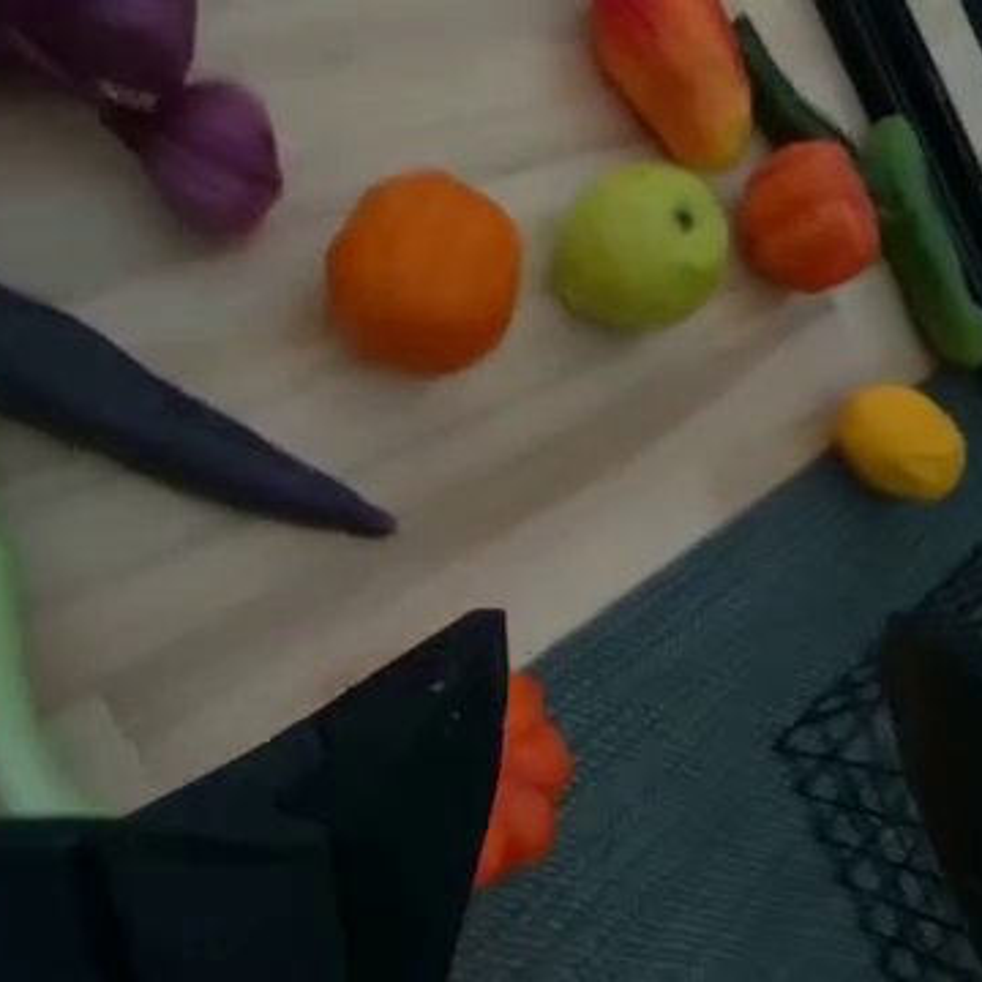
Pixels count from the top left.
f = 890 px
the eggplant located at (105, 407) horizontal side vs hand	left
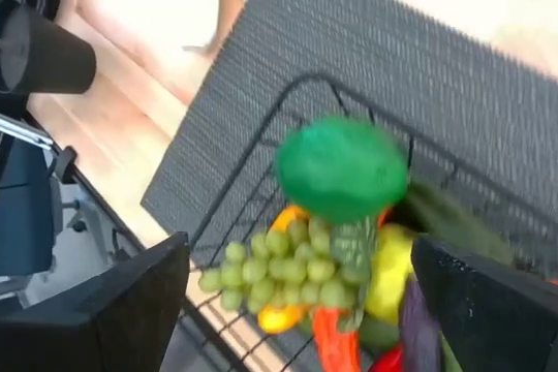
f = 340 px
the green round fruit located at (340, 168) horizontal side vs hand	right
